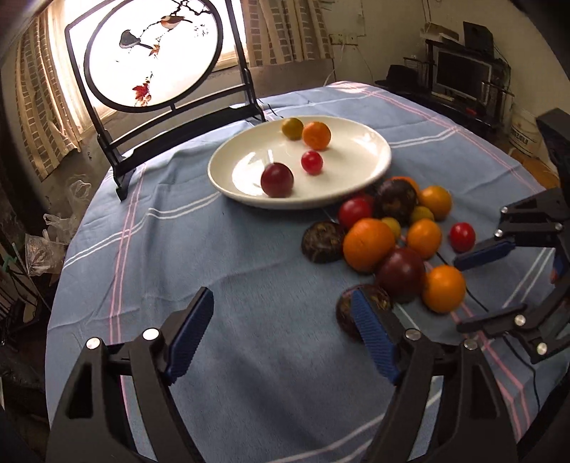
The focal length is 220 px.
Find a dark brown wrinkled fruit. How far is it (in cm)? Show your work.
Location: (321, 245)
Opposite edges: (320, 262), (324, 221)
Apparent size = √((324 − 320)² + (262 − 221)²) = 41 px
Actual size ≈ 3.8 cm
Depth = focal length × actual size / apparent size = 220 × 3.8 / 41 = 20.4 cm
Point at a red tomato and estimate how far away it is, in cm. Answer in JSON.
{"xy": [355, 209], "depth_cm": 18.7}
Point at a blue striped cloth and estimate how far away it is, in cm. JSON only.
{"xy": [274, 386], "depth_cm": 12.6}
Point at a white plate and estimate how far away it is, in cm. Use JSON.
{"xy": [357, 156], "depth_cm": 29.5}
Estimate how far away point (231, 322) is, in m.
0.166
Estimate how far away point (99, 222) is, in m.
0.308
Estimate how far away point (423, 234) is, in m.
0.163
